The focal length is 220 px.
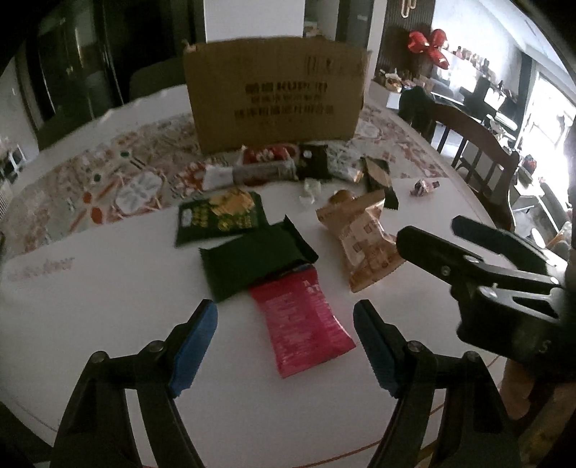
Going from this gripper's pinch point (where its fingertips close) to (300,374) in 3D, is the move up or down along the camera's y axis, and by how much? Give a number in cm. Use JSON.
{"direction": "down", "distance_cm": 5.9}

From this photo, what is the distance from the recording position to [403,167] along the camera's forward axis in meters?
0.281

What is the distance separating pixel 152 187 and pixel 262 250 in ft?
0.597

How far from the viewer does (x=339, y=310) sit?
168 mm

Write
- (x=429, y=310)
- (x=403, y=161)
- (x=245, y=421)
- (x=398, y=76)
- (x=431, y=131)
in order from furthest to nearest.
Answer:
(x=398, y=76) → (x=431, y=131) → (x=403, y=161) → (x=429, y=310) → (x=245, y=421)

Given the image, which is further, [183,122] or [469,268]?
[183,122]

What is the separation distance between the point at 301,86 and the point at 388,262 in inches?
8.80

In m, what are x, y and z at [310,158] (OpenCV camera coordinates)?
(0.030, -0.103, 0.249)

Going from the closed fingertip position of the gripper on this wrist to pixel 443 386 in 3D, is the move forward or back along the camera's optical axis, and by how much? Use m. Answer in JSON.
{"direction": "back", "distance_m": 0.080}

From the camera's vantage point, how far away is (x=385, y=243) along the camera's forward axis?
0.165m

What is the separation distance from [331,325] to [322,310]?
13mm

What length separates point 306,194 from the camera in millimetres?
225

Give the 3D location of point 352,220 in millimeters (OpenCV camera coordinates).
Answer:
(56, -21, 178)

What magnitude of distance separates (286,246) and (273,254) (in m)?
0.014

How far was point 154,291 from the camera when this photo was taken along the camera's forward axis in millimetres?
169

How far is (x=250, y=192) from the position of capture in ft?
0.732

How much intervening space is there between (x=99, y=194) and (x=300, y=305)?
325mm

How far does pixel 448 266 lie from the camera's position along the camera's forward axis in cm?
7.6

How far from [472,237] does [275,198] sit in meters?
0.195

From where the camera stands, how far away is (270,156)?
25.1 cm

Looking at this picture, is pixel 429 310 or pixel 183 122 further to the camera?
pixel 183 122

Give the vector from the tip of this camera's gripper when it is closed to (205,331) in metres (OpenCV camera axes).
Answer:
(-0.035, 0.004, -0.042)

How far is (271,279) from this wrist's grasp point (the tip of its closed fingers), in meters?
0.048

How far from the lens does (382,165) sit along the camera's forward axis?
0.846 feet

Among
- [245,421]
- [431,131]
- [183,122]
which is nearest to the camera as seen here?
[245,421]

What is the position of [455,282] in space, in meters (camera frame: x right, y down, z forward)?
(0.070, 0.015, 0.070)

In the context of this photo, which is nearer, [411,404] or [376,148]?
[411,404]
